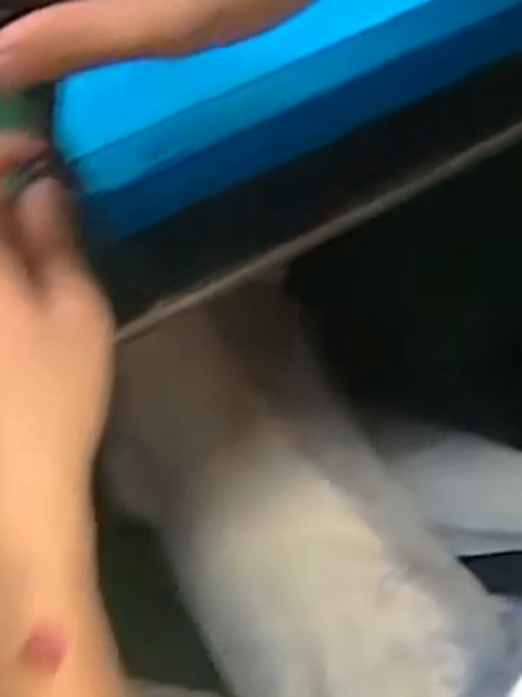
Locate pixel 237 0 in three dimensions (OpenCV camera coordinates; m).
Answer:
(-0.007, -0.108, 0.349)

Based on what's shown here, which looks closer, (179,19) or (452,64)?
(179,19)

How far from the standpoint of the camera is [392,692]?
58.5 centimetres

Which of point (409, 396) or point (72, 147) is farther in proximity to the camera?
point (409, 396)

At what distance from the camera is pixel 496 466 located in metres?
0.687

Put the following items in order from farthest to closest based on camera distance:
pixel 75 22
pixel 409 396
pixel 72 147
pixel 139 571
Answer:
pixel 409 396 → pixel 139 571 → pixel 72 147 → pixel 75 22

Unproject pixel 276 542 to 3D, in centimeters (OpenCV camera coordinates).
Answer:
(0.8, 10.1, 58.5)

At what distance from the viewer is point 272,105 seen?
0.450 m

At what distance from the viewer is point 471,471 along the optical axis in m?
0.680

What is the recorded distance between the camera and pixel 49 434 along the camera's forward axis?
40.1cm

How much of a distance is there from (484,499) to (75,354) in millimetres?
329

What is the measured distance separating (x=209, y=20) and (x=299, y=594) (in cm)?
32.9

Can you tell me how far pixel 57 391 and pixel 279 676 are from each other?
0.824ft

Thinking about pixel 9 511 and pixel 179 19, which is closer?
pixel 179 19

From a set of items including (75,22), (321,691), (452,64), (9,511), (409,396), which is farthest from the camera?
(409,396)

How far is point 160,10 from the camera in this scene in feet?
1.128

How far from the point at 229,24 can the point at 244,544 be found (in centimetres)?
30.6

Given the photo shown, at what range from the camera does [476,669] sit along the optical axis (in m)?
0.590

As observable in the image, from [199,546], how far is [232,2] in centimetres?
33.6

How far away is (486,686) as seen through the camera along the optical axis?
595mm

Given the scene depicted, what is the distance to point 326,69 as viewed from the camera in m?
0.458

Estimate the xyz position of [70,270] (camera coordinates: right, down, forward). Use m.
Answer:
(-0.073, -0.030, 0.434)

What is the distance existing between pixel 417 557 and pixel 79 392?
0.285 meters
